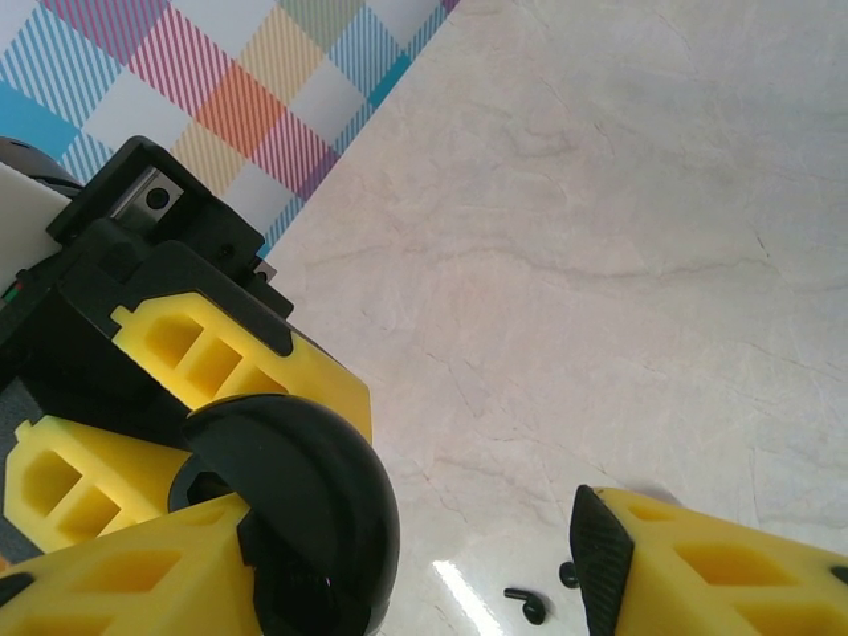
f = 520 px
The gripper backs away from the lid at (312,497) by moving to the right.
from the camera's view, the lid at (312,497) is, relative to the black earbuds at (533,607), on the left.
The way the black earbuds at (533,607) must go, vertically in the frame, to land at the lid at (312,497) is up.
